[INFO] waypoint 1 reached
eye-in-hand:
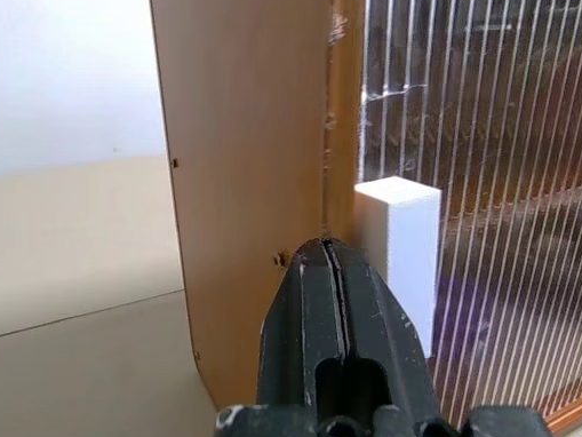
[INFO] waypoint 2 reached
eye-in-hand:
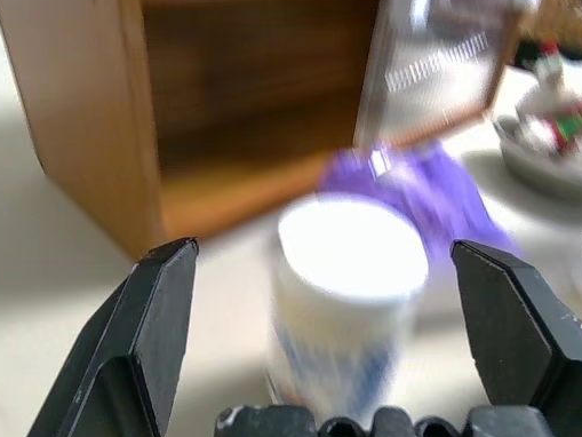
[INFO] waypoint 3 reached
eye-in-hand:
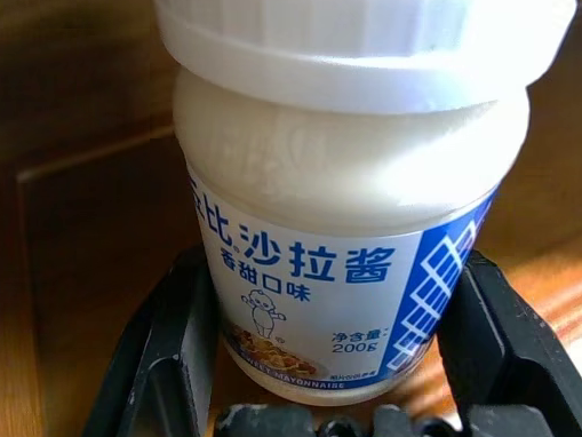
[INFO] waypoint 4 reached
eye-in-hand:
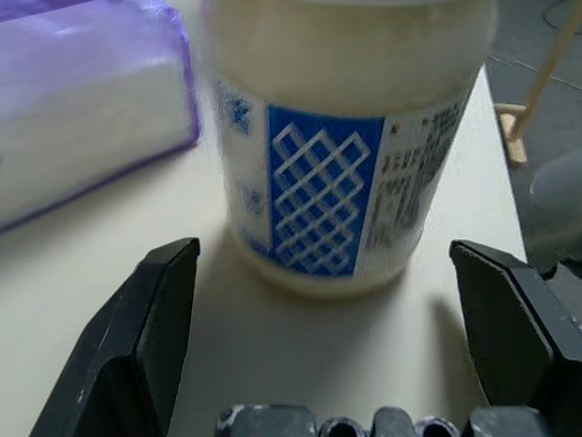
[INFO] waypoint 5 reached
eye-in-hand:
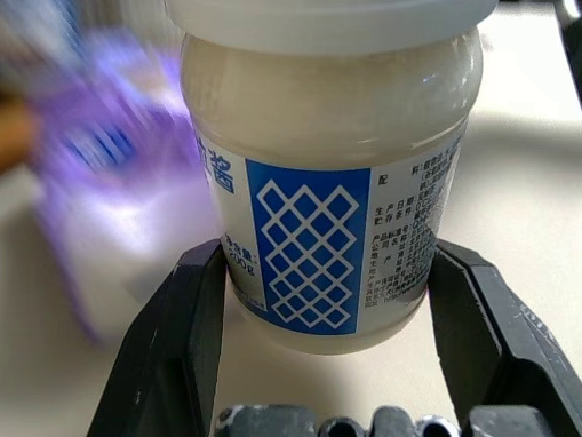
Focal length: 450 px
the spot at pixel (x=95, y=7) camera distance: 10.1 inches
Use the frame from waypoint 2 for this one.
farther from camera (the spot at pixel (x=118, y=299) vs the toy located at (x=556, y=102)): The toy located at (x=556, y=102)
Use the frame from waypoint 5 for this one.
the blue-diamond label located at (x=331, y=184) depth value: 2.9 inches
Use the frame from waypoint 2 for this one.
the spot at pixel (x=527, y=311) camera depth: 3.0 inches
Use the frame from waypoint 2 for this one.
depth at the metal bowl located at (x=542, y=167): 15.4 inches
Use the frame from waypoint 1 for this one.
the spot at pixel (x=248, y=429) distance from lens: 2.4 inches
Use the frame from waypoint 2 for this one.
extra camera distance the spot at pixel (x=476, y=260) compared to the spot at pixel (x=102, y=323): 1.1 inches
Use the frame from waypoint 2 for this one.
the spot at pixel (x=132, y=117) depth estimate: 8.6 inches
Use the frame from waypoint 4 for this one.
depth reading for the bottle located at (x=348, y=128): 3.1 inches
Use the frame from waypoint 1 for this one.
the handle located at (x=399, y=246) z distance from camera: 4.4 inches
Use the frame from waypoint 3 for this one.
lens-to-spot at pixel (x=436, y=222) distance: 2.4 inches
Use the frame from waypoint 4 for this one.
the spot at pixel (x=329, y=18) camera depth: 2.6 inches
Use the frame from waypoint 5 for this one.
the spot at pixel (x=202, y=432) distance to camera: 3.2 inches
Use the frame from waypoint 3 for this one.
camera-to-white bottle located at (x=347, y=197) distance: 2.2 inches
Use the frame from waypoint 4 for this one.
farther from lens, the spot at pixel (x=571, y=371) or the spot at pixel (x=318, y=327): The spot at pixel (x=318, y=327)
